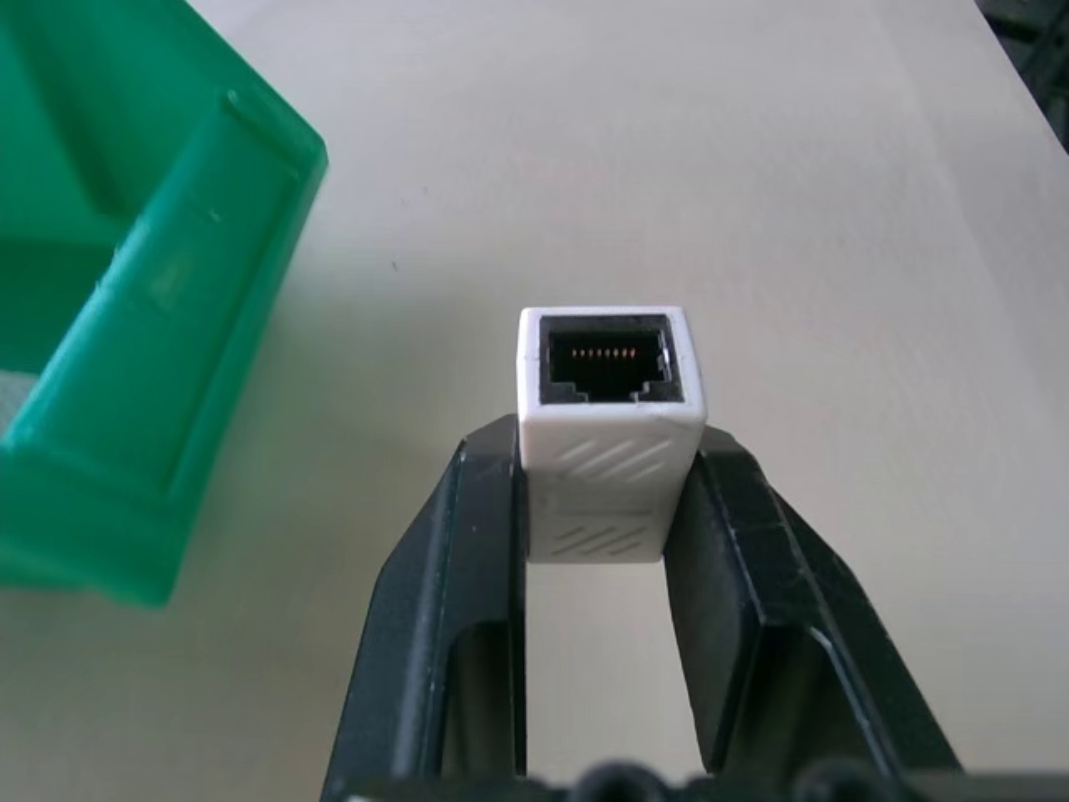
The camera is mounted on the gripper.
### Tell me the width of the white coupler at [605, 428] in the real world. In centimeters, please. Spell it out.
two centimetres

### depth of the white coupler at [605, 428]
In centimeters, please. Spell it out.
seven centimetres

